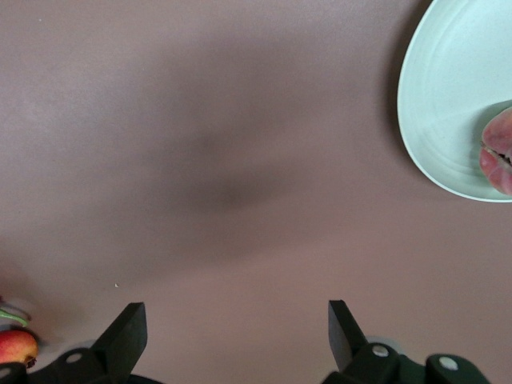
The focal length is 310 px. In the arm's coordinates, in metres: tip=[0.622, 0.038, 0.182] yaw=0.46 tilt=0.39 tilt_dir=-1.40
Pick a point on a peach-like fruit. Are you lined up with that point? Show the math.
Peach-like fruit: at (500, 160)
Spot straight below the gripper: (266, 167)
Offset right in the image ≈ 0.201 m
Offset up in the image ≈ 0.031 m
Image right, in the arm's axes = (cos(yaw), sin(yaw)) = (cos(0.46), sin(0.46)) = (0.896, 0.444)
Image up, in the arm's axes = (-sin(yaw), cos(yaw)) = (-0.444, 0.896)
Move = offset right × image right + offset up × image up = 0.201 × (0.896, 0.444) + 0.031 × (-0.444, 0.896) = (0.166, 0.117) m
Goal = tip + move = (0.622, 0.038) + (0.166, 0.117) = (0.788, 0.155) m
Distance to move = √(0.166² + 0.117²) = 0.203 m
Lined up (within 0.02 m)? 0.203 ≥ 0.02, so no
